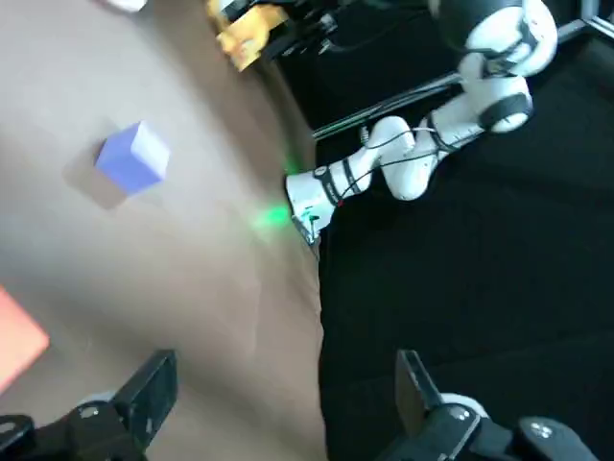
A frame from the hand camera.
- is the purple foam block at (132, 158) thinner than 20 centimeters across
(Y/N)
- Y
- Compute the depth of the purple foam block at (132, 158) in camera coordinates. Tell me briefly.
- Roughly 45.6 centimeters from the viewpoint.
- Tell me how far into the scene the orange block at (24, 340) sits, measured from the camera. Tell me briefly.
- Approximately 27.7 centimeters.
